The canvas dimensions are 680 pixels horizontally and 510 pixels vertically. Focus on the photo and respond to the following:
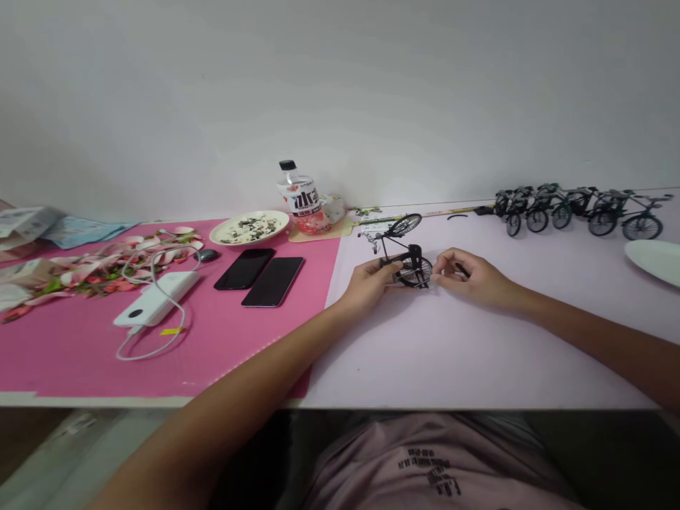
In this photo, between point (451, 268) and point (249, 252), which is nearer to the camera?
point (451, 268)

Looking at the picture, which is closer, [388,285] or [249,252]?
[388,285]

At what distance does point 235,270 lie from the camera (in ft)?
1.764

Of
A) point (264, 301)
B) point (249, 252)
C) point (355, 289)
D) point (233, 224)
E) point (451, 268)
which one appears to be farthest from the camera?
point (233, 224)

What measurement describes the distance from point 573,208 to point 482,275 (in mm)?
435

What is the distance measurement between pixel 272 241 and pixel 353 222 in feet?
0.747

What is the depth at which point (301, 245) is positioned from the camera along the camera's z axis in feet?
1.928

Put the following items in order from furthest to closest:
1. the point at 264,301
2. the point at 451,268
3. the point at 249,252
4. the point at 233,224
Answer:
the point at 233,224 > the point at 249,252 > the point at 264,301 > the point at 451,268

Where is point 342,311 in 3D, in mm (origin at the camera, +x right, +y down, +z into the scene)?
(5, 103, 307)

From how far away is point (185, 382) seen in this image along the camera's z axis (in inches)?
13.51

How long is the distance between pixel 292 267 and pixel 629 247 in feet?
2.095

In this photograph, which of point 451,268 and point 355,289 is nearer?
point 355,289

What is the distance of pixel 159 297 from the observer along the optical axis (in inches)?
18.84

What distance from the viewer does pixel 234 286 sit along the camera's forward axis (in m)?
0.501

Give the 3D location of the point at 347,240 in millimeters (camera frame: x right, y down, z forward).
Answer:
(22, -50, 560)

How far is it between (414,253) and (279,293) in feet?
0.905

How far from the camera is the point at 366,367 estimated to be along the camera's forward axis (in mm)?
299

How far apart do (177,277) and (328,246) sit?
32.5 centimetres

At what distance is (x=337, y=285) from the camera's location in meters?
0.443

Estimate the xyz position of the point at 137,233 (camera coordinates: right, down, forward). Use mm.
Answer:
(-665, -97, 864)

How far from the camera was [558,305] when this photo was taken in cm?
23.9

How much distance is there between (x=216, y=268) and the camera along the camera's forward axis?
22.37 inches

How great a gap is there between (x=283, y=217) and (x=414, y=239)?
15.80 inches
